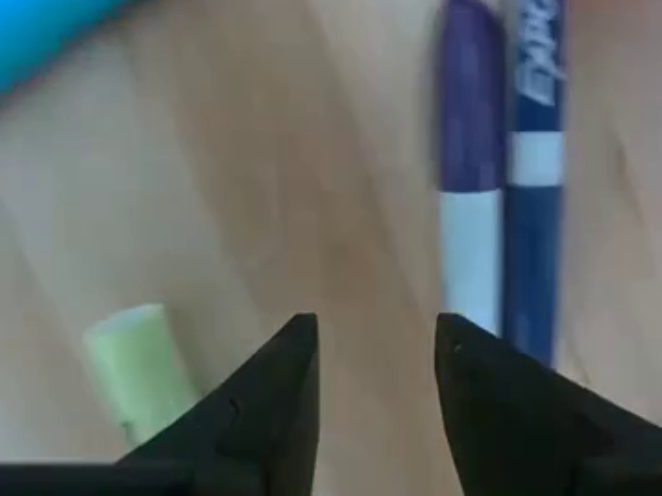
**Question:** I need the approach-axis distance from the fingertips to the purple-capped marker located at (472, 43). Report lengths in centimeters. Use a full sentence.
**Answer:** The fingertips would come level with the purple-capped marker after a forward move of 2.9 cm.

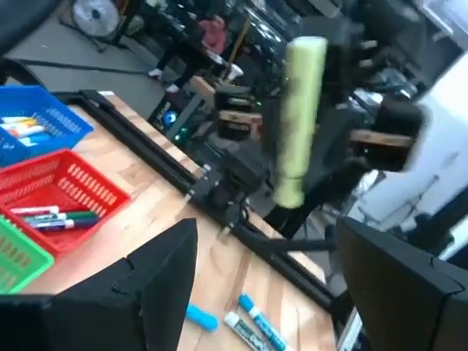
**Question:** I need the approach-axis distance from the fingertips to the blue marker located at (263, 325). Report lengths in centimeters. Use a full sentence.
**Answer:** The fingertips would come level with the blue marker located at (263, 325) after a forward move of 29.2 cm.

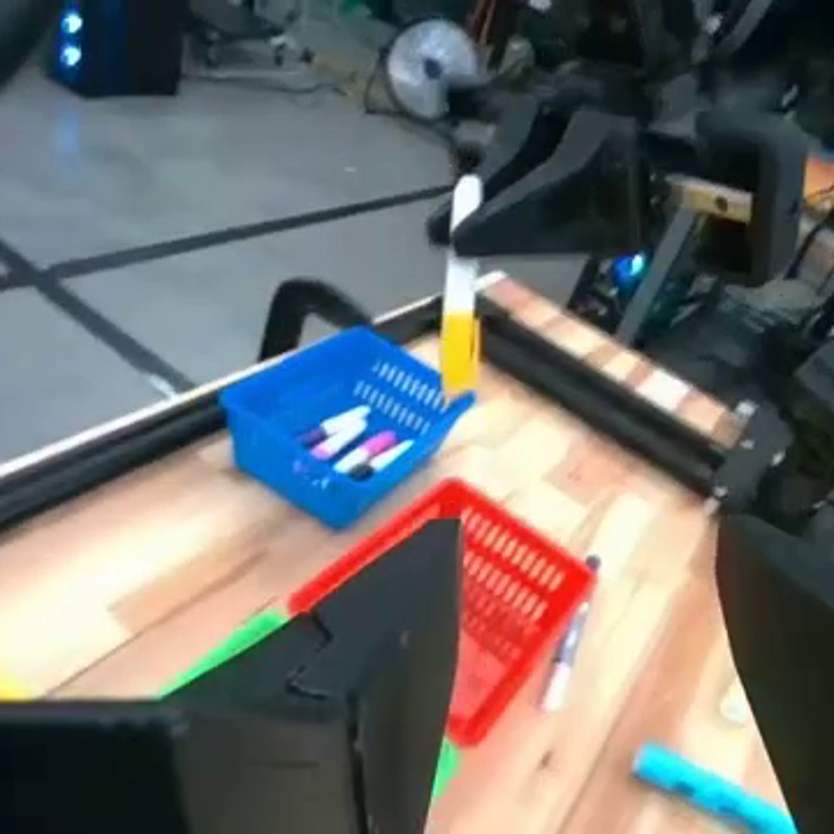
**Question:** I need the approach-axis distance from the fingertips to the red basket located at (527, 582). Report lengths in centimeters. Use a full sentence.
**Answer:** The fingertips would come level with the red basket after a forward move of 31.5 cm.

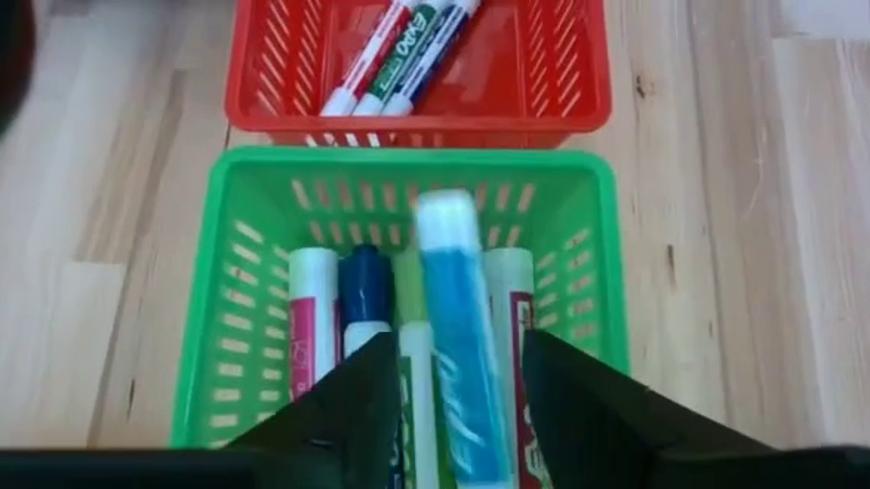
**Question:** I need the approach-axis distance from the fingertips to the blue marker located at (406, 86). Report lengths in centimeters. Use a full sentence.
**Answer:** The fingertips would come level with the blue marker located at (406, 86) after a forward move of 11.1 cm.

